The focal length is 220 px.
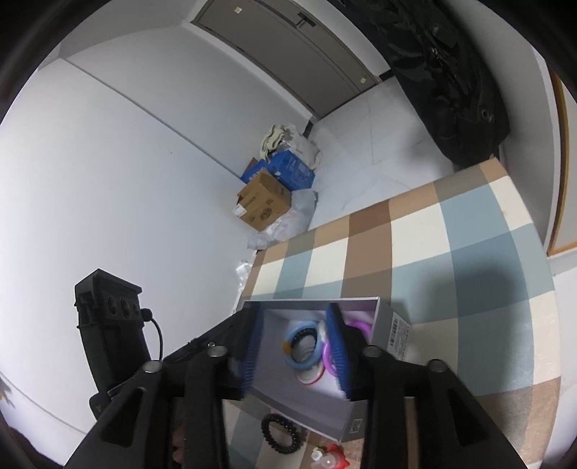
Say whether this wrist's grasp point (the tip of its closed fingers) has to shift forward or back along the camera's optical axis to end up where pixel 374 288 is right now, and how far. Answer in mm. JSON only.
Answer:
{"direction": "forward", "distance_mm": 86}

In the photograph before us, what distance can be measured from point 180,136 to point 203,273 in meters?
0.867

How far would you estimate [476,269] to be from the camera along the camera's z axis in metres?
0.139

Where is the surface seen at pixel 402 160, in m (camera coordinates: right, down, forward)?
(0.521, -0.441, 0.927)

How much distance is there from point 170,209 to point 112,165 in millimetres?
434

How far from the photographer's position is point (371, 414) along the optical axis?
0.050 meters

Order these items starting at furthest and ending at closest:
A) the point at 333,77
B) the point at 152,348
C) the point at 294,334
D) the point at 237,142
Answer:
the point at 333,77 → the point at 237,142 → the point at 152,348 → the point at 294,334

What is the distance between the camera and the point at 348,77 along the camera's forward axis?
1.713 metres

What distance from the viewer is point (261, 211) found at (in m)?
1.200

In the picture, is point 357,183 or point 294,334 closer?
point 294,334

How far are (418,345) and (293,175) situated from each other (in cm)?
131.3

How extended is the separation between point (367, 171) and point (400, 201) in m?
0.956

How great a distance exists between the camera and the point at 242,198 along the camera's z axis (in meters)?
1.236

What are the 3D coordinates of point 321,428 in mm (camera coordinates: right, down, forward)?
(17, 114, 109)

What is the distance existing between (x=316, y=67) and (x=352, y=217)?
2289 mm

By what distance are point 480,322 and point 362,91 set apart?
8.126 feet

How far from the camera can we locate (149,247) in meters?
0.909

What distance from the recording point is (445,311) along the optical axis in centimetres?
14.5

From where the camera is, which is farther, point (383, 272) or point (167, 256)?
point (167, 256)

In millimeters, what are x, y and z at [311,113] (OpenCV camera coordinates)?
(190, -1564, 2185)

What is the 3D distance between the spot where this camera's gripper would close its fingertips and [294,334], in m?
0.126

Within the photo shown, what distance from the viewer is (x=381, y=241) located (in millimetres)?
241

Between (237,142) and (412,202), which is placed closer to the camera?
(412,202)

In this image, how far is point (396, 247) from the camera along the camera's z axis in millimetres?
220

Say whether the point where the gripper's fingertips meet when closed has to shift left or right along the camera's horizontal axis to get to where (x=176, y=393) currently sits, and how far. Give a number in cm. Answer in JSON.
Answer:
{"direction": "left", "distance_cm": 4.3}

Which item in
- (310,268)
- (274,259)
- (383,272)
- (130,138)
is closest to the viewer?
(383,272)

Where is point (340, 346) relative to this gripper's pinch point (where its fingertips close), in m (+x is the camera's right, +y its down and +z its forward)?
(0.017, 0.002, -0.046)
